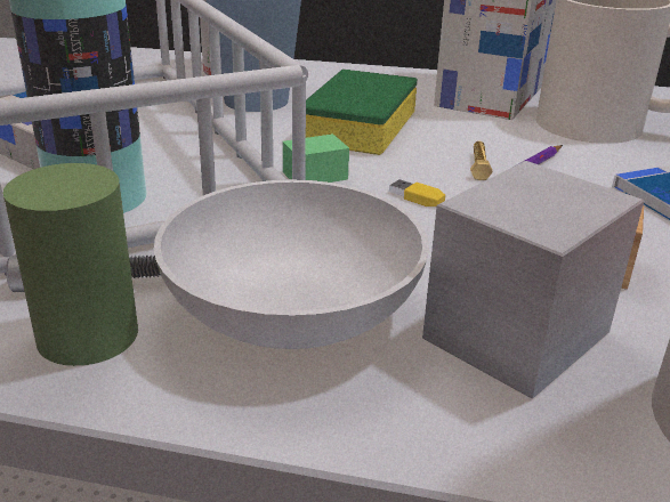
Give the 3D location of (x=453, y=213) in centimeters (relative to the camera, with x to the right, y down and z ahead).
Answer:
(4.8, -1.5, 30.3)

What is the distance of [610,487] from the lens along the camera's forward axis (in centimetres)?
27.0

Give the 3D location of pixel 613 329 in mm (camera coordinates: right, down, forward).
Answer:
(130, 37, 354)

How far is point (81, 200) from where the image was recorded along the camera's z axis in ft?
0.948

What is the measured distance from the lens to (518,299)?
29.5 centimetres

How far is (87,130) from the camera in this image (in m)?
0.408

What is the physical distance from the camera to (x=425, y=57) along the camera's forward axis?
957mm

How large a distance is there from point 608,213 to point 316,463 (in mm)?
152

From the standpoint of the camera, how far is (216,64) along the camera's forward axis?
0.529 m

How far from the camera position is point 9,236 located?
1.210 ft

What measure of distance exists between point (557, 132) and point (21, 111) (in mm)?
388

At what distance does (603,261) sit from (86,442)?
0.219 m

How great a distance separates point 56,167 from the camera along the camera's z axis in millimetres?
315

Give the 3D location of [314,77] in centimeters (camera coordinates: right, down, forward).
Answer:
(-1.9, -15.9, 68.4)

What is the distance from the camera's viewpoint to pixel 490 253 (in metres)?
0.297

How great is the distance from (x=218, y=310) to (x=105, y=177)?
74 mm
